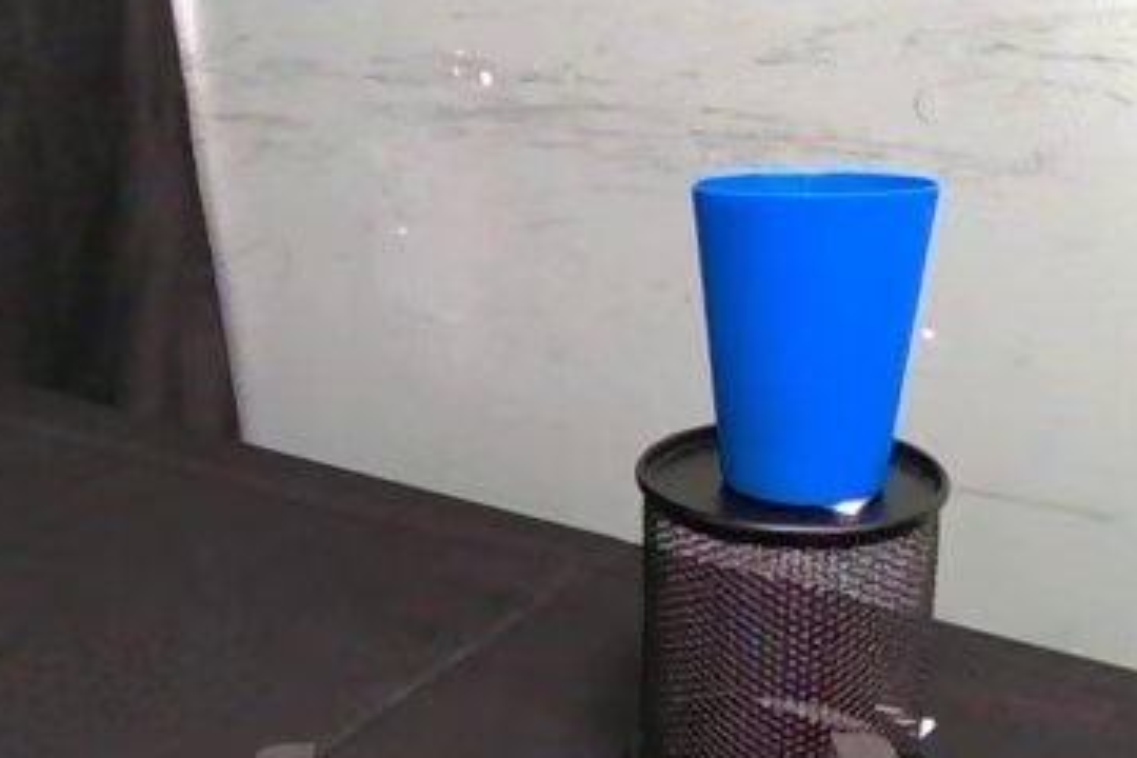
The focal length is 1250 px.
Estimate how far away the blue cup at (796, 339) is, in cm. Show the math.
Actual size ~ 5.0 cm
Endpoints: (709, 339), (911, 339)
Size in pixels = 911 - 709 = 202 px
Depth = focal length * actual size / size in pixels = 1250 * 5.0 / 202 = 30.9 cm
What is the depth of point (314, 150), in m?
0.996
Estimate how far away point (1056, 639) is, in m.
0.712
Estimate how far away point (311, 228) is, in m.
1.021
